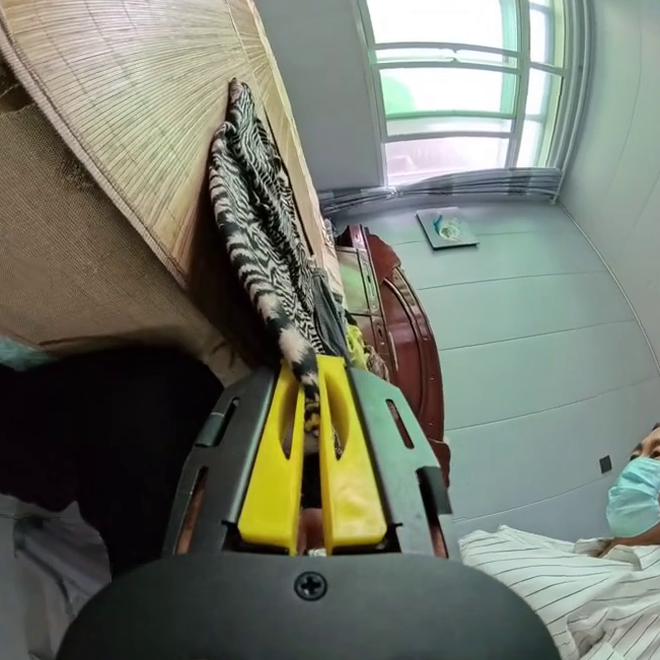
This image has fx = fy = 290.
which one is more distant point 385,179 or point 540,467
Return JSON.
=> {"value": "point 385,179"}
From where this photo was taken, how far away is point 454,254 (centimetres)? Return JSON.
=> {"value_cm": 261}
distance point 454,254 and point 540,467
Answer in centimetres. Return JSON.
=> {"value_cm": 199}
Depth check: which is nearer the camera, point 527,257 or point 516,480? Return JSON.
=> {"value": "point 516,480"}
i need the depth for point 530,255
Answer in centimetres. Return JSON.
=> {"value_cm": 249}
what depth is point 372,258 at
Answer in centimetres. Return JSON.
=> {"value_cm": 255}
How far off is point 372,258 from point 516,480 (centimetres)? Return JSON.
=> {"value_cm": 213}
